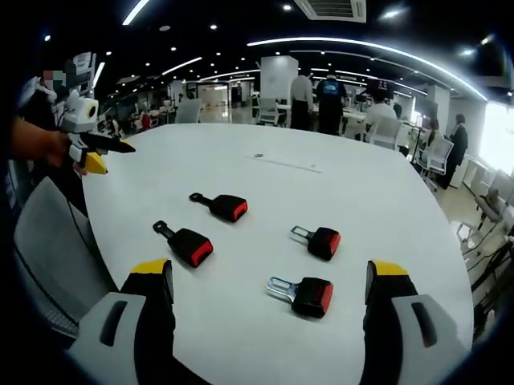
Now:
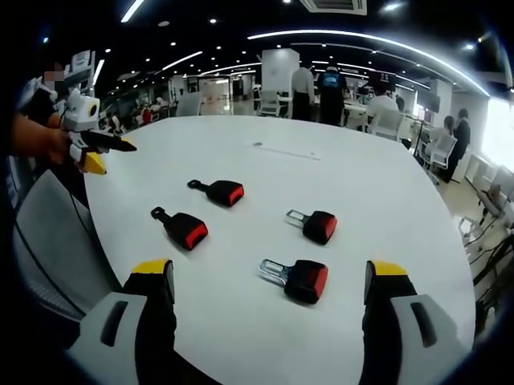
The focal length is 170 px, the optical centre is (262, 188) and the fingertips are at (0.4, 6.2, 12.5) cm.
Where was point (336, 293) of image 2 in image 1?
[340, 308]
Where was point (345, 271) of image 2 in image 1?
[349, 286]
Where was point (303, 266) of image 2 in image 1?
[310, 283]
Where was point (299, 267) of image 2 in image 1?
[306, 284]
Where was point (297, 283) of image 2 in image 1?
[304, 300]
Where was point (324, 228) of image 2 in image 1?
[329, 245]
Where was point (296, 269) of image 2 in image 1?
[303, 286]
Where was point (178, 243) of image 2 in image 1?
[183, 259]
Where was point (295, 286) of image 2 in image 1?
[302, 303]
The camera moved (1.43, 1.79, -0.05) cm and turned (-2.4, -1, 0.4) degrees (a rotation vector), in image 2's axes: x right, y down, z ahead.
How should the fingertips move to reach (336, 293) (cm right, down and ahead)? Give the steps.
Match in image 1: (340, 308)
Lens distortion: too large to triangulate
Depth by eye: about 18.3 cm
Right of the camera: about 10.0 cm
Down from the camera: about 14.4 cm
Offset = (right, down, depth) - fingertips = (10.0, 14.4, 18.3) - (0.4, 6.2, 12.5) = (9.6, 8.2, 5.8) cm
Would closing now pinch that exact spot? no
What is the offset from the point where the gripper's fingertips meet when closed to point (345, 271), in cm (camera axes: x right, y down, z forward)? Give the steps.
Match in image 1: (349, 286)
Lens distortion: too large to triangulate
Depth by eye: about 21.2 cm
Right of the camera: about 12.5 cm
Down from the camera: about 12.5 cm
Offset = (right, down, depth) - fingertips = (12.5, 12.5, 21.2) - (0.4, 6.2, 12.5) = (12.1, 6.3, 8.7) cm
Would closing now pinch that exact spot? no
